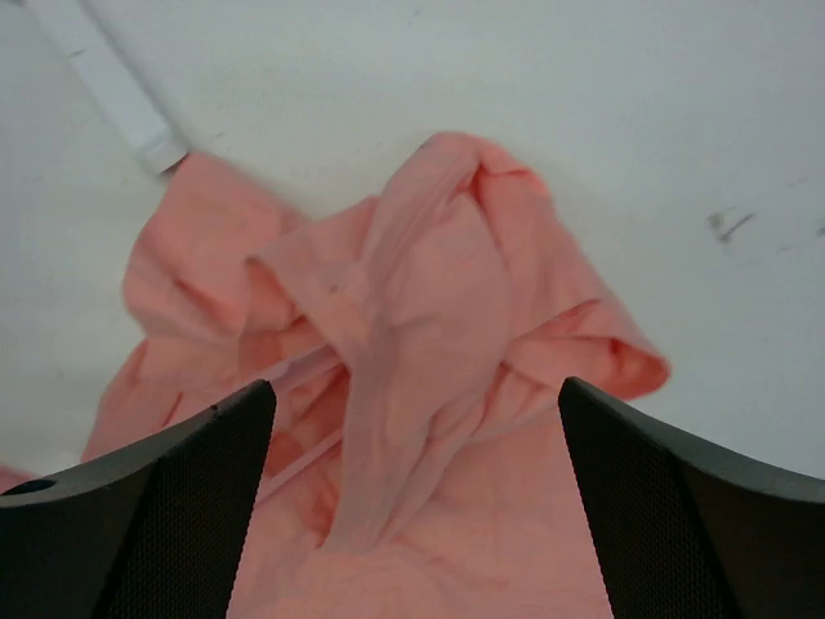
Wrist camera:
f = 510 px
1. L/R offset to the cloth located at (456, 302) from the tips (inches)?
0.8 inches to the right
2. In the direction the gripper is pointing, how far off is the cloth located at (456, 302) (inches)?
3.8 inches
